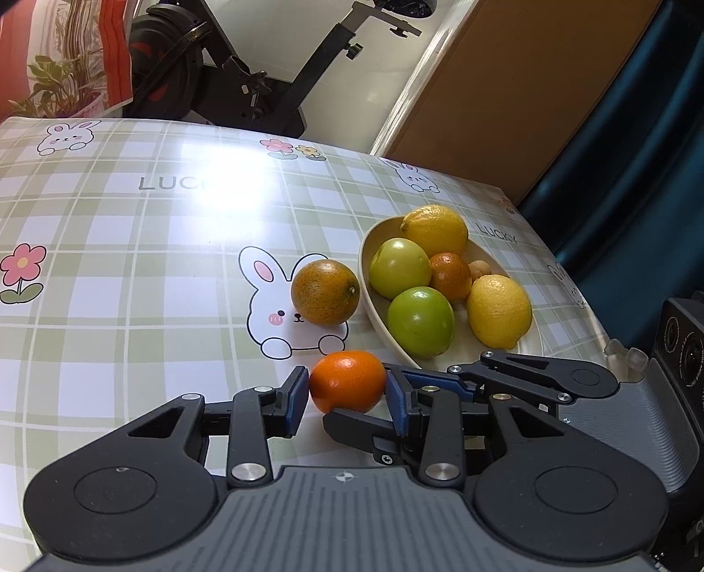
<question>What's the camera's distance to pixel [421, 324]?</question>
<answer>200 mm</answer>
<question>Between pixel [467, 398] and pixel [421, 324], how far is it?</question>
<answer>59 mm</answer>
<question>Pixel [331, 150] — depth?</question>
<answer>394 mm</answer>
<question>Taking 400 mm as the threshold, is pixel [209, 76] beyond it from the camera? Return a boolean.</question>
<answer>true</answer>
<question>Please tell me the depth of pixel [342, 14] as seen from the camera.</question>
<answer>822 mm</answer>
